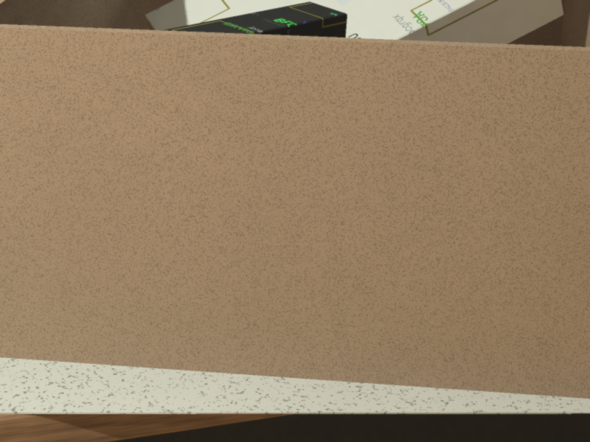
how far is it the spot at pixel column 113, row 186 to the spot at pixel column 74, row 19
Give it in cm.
22.6 cm

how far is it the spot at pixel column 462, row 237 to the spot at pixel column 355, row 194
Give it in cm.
6.8 cm

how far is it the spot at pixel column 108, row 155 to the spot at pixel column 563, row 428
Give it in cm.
125.0 cm

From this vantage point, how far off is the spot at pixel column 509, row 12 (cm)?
100.0 cm

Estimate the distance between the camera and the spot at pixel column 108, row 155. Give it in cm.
77.5 cm

